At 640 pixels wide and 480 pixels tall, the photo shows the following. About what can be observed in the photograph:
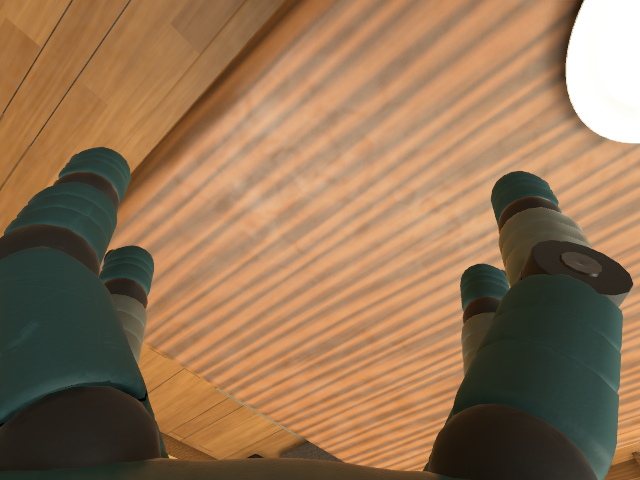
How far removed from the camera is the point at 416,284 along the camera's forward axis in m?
0.564

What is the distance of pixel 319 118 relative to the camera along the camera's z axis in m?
0.426

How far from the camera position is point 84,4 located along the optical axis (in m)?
1.229

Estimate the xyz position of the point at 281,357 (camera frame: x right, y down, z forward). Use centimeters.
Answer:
(-7.0, 21.4, 66.5)

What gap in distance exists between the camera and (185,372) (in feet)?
7.644

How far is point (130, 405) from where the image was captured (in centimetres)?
4.6

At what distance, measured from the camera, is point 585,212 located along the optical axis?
1.608 feet

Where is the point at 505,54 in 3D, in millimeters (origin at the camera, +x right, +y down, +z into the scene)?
(196, -196, 386)

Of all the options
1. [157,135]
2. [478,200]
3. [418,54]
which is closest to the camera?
[418,54]

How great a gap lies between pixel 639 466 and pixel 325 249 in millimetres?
3768

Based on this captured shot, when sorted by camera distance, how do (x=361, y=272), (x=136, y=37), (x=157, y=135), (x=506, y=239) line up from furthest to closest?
(x=157, y=135) → (x=136, y=37) → (x=361, y=272) → (x=506, y=239)

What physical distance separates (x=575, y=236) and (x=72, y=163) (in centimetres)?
12.9

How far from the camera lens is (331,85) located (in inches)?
15.96

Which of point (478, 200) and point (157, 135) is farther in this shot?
point (157, 135)

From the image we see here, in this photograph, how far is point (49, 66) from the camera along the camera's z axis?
1338 mm

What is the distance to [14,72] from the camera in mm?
1351

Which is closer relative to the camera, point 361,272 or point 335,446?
point 361,272

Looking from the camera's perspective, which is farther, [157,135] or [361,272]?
[157,135]

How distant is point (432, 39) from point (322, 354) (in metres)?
0.513

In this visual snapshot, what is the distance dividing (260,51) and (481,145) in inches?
10.96

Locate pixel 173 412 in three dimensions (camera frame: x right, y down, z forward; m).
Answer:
(-1.038, 1.222, 2.585)

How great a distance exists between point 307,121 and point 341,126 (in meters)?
0.040

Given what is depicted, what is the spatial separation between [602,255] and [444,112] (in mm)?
386
